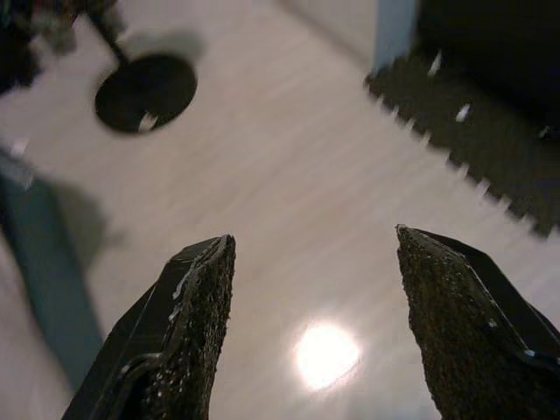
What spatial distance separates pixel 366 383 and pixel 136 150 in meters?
0.76

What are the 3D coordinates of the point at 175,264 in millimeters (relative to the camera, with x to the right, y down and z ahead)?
(-23, 11, 80)

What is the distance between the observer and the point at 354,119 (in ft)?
2.76

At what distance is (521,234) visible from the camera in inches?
26.67

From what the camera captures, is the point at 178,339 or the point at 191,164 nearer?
the point at 178,339

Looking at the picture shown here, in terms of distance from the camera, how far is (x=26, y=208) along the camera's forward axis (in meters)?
0.78

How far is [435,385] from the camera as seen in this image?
0.08 meters

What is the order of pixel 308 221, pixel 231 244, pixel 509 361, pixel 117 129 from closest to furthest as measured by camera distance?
pixel 509 361 < pixel 231 244 < pixel 308 221 < pixel 117 129

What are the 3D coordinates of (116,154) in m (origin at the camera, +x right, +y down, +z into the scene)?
(-0.424, -0.156, 0.922)

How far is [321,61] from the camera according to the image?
2.986 feet

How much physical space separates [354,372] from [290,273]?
0.746 ft

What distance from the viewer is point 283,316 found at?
0.71m

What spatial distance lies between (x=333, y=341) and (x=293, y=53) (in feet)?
2.38

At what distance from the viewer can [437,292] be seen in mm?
81

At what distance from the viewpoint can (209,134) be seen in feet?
2.93

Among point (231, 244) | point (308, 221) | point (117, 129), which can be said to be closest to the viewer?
point (231, 244)

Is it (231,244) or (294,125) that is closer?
(231,244)

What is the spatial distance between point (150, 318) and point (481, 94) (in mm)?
947

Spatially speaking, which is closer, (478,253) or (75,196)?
(478,253)

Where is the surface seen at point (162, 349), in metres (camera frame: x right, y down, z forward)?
(-0.020, 0.023, 0.060)

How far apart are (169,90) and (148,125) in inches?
4.53

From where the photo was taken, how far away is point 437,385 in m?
0.08

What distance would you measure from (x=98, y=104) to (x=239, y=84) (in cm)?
40.6
